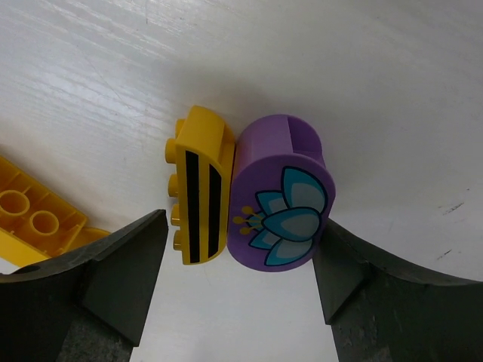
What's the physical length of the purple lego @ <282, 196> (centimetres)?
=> 6.6 centimetres
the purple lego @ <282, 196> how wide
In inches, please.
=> 1.4 inches
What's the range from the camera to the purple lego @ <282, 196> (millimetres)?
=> 103 millimetres
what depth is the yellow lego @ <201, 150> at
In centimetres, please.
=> 10.0 centimetres
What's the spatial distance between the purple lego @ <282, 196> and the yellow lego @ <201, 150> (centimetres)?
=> 3.2 centimetres
